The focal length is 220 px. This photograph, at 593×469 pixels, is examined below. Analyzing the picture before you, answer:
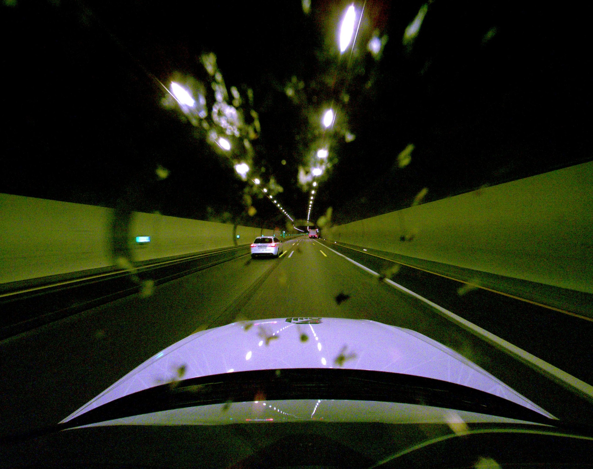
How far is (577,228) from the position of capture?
17.9 feet

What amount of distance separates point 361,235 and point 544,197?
65.5 feet

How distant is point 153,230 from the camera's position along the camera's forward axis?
14.9 meters

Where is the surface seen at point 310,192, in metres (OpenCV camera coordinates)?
(1.51, -6.02, 33.32)

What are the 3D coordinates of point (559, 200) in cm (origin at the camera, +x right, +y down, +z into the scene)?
(676, -84, 579)

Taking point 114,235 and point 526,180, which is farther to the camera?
point 114,235

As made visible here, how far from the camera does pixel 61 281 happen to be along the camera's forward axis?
771 centimetres

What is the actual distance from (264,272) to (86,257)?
8.51 meters

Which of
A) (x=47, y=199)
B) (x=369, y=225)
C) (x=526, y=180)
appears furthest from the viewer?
(x=369, y=225)

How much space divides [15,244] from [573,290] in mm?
16623

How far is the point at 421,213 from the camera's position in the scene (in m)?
12.5

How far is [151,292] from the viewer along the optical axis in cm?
609

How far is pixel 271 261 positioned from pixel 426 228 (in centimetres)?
879

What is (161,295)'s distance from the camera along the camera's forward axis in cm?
577

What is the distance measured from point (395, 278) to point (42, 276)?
13.0 metres

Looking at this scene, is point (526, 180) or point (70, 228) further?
point (70, 228)

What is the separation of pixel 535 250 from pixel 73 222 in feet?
55.9

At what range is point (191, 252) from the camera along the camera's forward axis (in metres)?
19.2

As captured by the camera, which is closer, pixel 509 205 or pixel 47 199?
pixel 509 205

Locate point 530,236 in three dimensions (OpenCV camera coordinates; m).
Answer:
(6.79, 0.10, 6.55)

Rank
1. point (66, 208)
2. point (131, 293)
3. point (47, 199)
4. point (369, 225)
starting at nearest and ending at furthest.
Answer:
1. point (131, 293)
2. point (47, 199)
3. point (66, 208)
4. point (369, 225)

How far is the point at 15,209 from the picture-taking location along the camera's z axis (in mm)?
7735

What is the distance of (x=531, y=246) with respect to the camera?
649 centimetres
